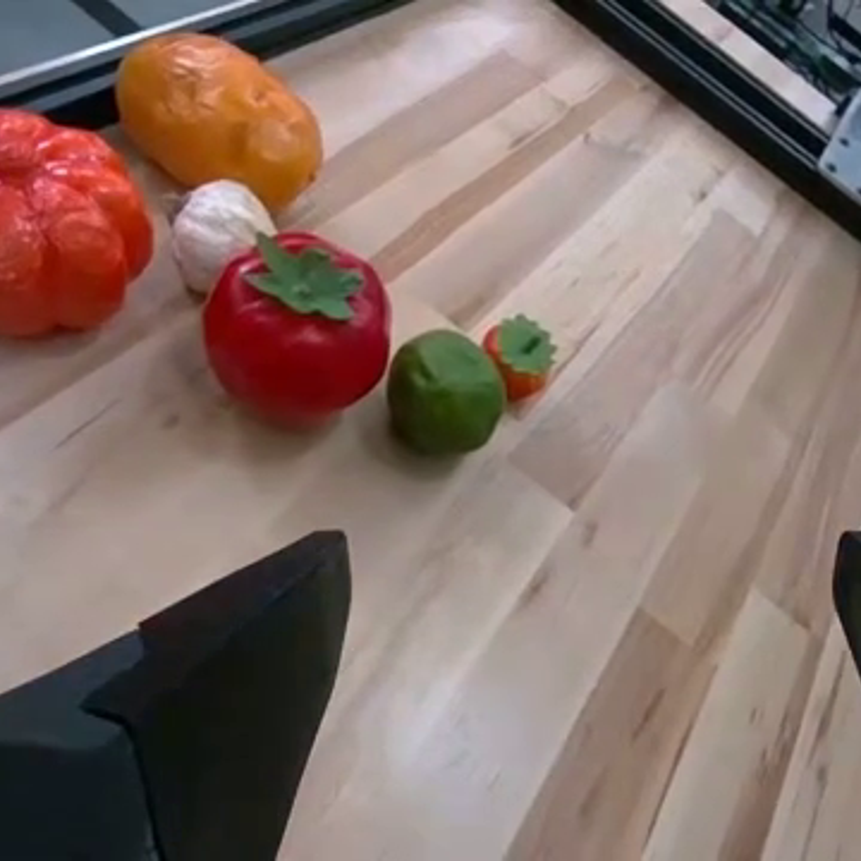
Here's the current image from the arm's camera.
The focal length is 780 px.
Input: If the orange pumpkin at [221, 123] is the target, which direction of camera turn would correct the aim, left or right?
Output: Left.
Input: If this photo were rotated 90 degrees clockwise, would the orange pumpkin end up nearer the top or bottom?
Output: Top.
